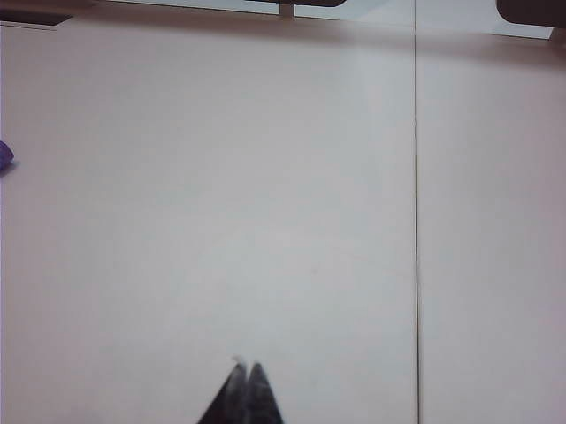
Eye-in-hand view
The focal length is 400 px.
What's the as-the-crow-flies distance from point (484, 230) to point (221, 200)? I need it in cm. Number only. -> 18.9
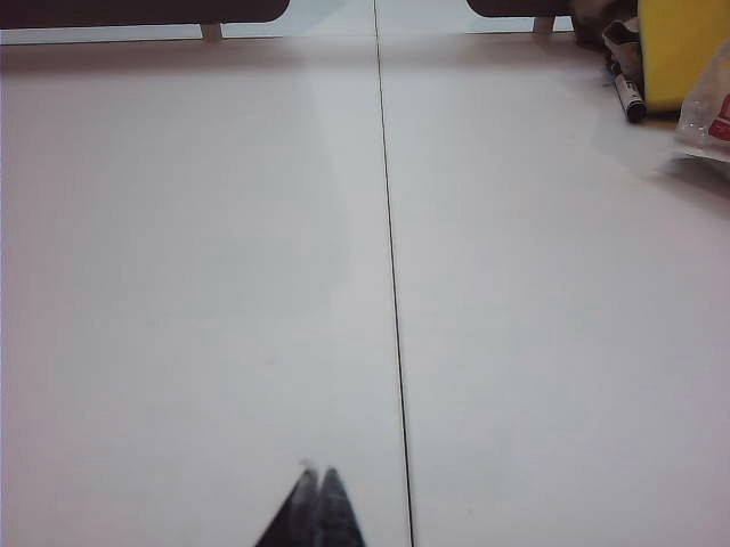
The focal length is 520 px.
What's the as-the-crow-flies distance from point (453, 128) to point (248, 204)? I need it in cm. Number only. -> 19.1
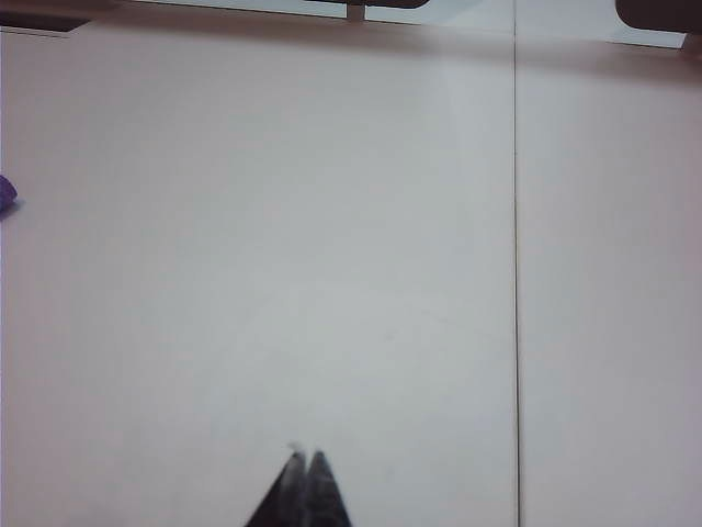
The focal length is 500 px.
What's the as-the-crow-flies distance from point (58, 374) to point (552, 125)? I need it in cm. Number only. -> 40.1
